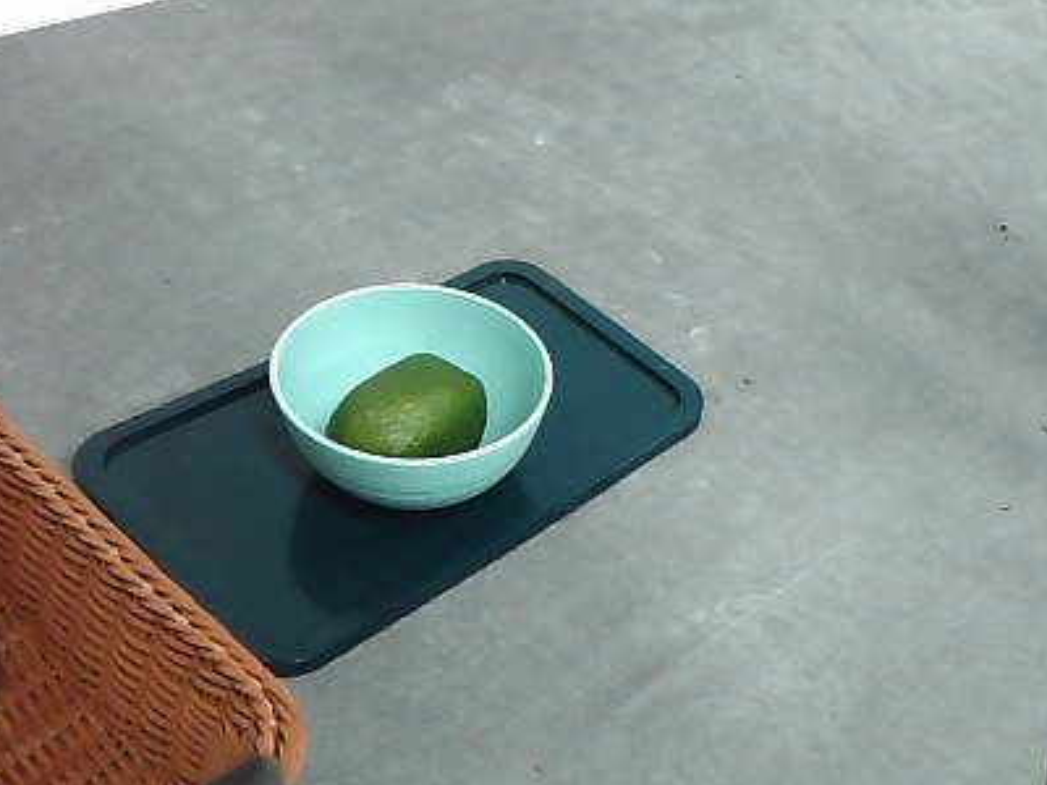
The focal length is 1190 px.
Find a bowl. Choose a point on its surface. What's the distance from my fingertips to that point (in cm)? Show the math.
Where the fingertips would meet: at (681, 784), depth ≈ 12.3 cm
Bowl: at (346, 338), depth ≈ 54.5 cm
Forward = object depth - fingertip depth = 54.5 - 12.3 = 42.2 cm
Right of the fingertips ≈ -15.0 cm
Down from the fingertips ≈ -10.3 cm
Straight-line distance = √(forward² + right² + down²) = √(42.2² + (-15.0)² + (-10.3)²) = 46.0 cm
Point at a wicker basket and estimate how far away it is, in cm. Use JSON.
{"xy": [124, 705], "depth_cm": 42.6}
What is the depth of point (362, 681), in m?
0.47
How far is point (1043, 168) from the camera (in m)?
0.84
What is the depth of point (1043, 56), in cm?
96.3
